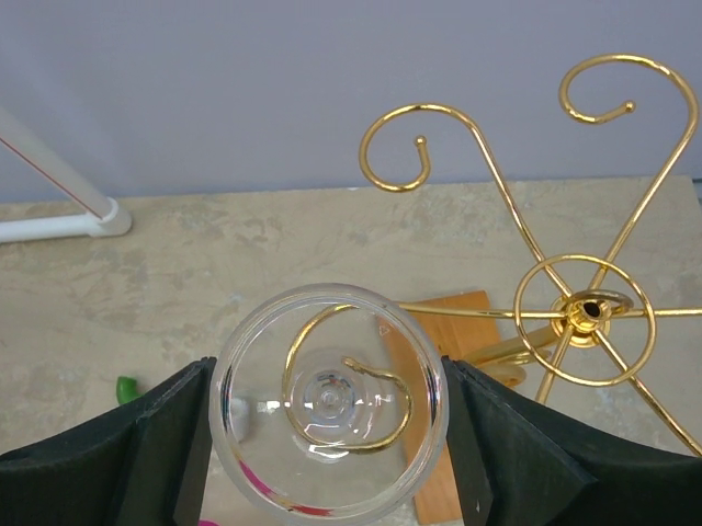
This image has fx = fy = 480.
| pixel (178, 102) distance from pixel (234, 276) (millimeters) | 201 |
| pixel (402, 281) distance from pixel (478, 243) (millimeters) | 102 |
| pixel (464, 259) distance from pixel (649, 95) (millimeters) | 239 |
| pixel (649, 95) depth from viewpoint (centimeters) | 46 |
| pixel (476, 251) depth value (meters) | 0.56 |
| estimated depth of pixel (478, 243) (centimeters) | 56 |
